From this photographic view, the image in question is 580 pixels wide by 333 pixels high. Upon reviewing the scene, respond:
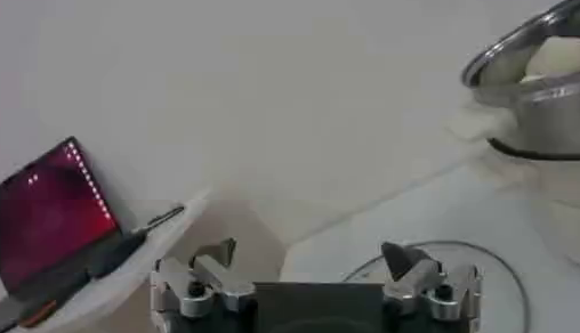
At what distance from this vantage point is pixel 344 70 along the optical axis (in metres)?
0.696

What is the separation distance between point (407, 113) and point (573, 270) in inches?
15.14

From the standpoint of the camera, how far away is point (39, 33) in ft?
2.480

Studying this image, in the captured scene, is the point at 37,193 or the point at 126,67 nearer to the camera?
the point at 126,67

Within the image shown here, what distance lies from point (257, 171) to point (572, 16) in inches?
22.56

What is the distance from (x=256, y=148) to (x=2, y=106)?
0.577 m

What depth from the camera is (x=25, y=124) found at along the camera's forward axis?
833mm

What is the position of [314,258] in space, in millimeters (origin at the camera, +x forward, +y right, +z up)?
(747, 49, -180)

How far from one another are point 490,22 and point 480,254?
1.305 ft

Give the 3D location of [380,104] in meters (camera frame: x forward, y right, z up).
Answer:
(0.710, 0.172, 0.118)

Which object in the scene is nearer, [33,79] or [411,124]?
[411,124]

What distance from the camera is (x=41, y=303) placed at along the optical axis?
587 millimetres

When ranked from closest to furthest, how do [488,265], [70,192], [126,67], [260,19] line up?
[488,265] → [260,19] → [126,67] → [70,192]

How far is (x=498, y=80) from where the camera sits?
44.3 centimetres

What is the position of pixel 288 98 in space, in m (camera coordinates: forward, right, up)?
(0.731, -0.003, 0.133)

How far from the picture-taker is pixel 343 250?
708 millimetres

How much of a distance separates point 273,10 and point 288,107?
181 millimetres

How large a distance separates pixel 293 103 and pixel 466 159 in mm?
349

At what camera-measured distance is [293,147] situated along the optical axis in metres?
0.766

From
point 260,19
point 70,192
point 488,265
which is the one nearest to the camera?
point 488,265

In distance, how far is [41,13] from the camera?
0.740 meters

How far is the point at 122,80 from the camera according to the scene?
765 mm
